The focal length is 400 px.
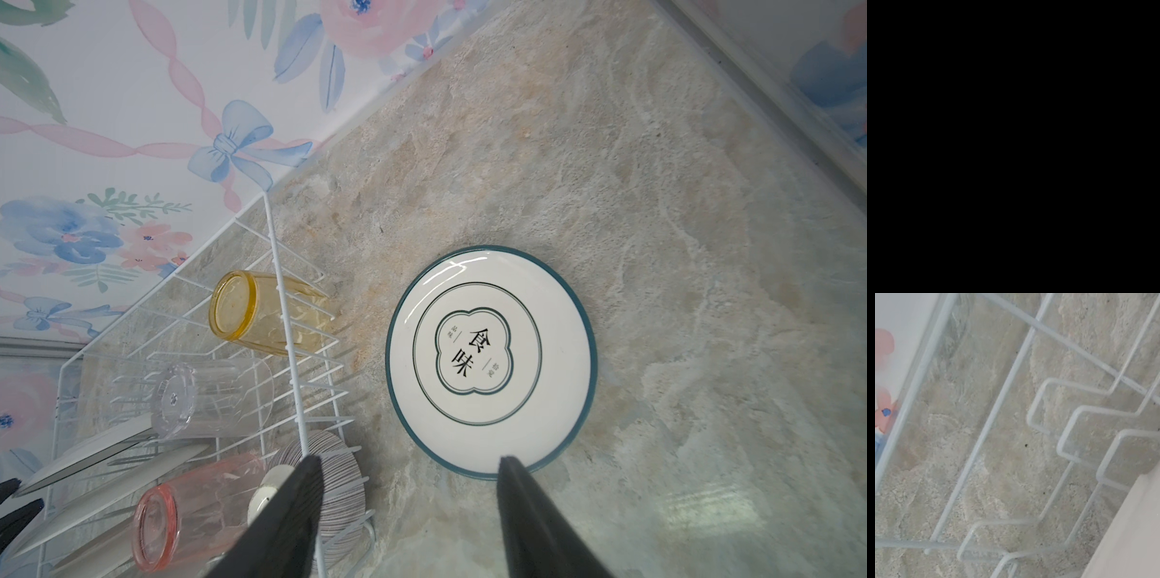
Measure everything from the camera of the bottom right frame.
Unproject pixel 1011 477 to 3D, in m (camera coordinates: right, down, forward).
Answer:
(-0.003, 0.032, 0.320)

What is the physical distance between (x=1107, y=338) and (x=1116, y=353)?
0.01 metres

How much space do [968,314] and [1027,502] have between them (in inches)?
6.35

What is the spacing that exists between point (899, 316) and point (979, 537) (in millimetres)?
204

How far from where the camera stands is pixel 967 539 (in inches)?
12.16

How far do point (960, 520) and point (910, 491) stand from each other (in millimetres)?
66

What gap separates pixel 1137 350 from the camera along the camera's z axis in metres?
0.27

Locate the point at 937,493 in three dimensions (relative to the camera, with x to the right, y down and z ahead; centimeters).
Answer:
(-6.7, 5.0, 36.7)

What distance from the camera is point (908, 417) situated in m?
0.40

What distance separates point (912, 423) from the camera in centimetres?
39.8

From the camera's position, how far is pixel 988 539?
1.067 feet

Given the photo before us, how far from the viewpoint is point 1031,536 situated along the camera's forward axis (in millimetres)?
300

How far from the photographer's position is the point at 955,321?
379mm

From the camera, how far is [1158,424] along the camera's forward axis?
0.25 meters

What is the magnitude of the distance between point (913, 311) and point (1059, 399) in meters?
0.18

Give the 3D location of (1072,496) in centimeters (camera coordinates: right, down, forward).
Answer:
(4.0, 4.2, 28.3)

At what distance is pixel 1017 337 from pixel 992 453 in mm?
88

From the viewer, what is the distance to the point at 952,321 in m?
0.38

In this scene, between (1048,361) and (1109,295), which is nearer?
(1109,295)
